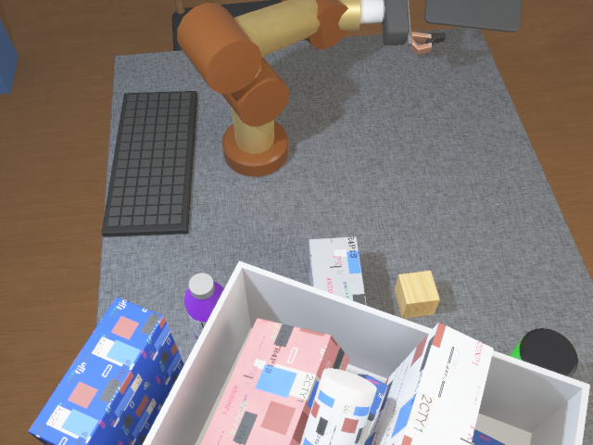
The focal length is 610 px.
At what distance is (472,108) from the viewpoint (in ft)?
3.585

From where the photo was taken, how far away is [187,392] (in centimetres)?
66.6

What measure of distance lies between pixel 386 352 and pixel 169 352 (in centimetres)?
26.0

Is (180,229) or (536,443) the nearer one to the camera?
(536,443)

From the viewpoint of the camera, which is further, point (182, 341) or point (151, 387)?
point (182, 341)

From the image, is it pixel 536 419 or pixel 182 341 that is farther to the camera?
pixel 182 341

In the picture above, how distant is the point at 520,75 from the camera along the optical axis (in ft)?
8.109

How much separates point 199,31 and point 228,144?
24.0 centimetres

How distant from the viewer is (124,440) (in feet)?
2.139

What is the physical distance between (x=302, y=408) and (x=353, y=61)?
73.9 cm

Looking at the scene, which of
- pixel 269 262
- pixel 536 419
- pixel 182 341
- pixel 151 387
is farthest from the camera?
pixel 269 262

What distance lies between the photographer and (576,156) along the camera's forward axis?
7.325 ft

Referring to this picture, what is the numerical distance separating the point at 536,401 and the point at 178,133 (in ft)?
2.240

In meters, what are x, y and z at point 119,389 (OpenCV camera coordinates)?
(-0.172, 0.163, 0.597)

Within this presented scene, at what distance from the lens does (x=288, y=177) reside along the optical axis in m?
1.005

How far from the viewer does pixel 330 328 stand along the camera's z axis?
2.475 feet

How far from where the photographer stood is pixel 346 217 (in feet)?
3.151

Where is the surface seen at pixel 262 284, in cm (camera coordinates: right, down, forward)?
(-4.0, 7.3, 72.8)

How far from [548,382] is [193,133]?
0.674m

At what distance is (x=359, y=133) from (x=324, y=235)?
22.0 centimetres

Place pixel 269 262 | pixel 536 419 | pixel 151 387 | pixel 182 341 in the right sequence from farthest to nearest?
pixel 269 262 > pixel 182 341 > pixel 536 419 > pixel 151 387

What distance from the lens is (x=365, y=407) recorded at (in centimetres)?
58.1

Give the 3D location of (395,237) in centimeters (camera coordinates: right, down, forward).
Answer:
(15.1, 2.3, 93.9)
